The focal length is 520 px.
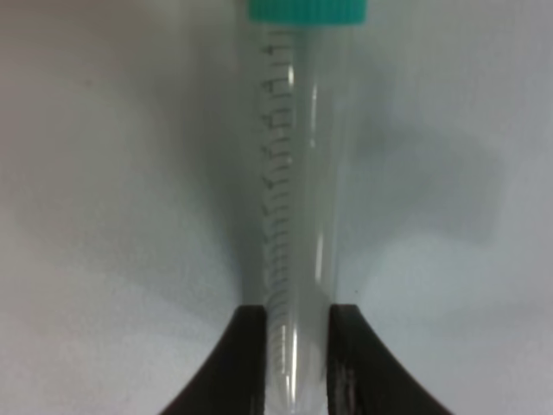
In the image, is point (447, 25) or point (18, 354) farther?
point (18, 354)

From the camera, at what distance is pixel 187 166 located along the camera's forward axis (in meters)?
0.114

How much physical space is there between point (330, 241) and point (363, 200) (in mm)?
12

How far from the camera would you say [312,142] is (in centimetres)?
10.7

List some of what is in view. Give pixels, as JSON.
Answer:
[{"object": "teal-green screw cap", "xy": [308, 10]}]

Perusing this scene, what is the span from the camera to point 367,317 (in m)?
0.131

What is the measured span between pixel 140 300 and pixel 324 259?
0.044 meters

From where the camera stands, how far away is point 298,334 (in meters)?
0.122

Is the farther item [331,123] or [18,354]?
[18,354]

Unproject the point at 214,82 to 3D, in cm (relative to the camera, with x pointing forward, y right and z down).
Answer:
(10.1, -1.2, -2.4)

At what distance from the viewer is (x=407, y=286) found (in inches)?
5.05

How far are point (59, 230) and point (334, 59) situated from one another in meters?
0.070

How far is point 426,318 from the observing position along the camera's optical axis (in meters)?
0.132

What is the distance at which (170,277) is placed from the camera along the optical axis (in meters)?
0.123

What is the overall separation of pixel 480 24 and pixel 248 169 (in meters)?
0.055

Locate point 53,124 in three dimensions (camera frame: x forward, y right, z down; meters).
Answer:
(0.108, -0.046, -0.017)

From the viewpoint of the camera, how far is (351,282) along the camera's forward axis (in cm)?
12.7
